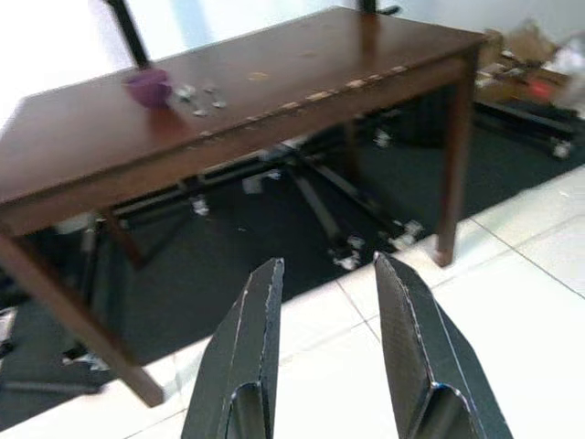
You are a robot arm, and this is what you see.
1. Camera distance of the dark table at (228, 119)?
0.664 meters.
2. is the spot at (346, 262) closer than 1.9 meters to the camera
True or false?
True.
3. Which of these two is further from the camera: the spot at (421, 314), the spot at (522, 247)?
The spot at (522, 247).
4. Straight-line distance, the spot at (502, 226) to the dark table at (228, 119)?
0.952 meters.
